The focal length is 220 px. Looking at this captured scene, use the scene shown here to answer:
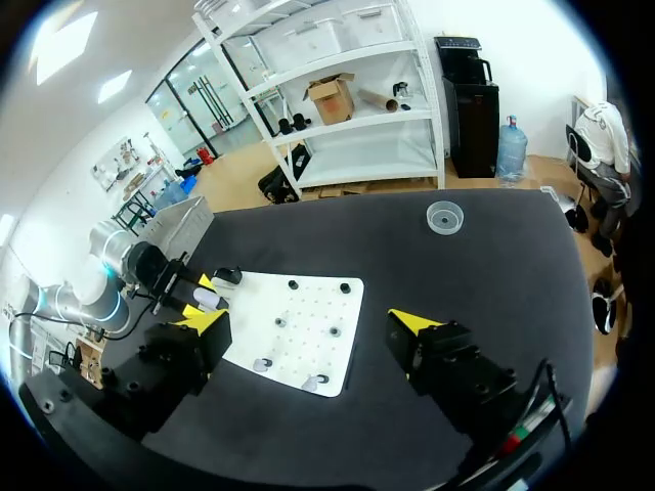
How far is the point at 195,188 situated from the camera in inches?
130.06

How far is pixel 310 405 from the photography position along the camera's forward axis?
0.200 m

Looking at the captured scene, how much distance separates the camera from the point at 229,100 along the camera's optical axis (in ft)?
10.067

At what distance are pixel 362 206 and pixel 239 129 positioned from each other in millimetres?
4022

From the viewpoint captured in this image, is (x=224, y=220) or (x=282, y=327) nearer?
(x=282, y=327)

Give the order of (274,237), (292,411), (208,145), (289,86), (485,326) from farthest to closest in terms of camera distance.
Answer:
(208,145)
(289,86)
(274,237)
(292,411)
(485,326)

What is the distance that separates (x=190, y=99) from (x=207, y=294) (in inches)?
177.64

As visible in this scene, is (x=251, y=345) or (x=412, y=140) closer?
(x=251, y=345)

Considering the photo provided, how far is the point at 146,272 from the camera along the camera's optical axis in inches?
11.05

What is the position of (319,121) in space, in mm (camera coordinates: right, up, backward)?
(35, 807, -1333)

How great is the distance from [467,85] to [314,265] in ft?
4.493

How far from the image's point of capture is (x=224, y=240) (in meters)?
0.488

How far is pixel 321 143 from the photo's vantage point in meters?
1.934

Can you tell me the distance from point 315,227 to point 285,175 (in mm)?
1555

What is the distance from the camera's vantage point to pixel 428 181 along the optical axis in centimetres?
139.2

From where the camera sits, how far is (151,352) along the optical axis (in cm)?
5.2

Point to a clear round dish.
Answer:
[445, 215]

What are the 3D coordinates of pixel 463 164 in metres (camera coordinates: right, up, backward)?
(1.061, 0.534, -1.217)
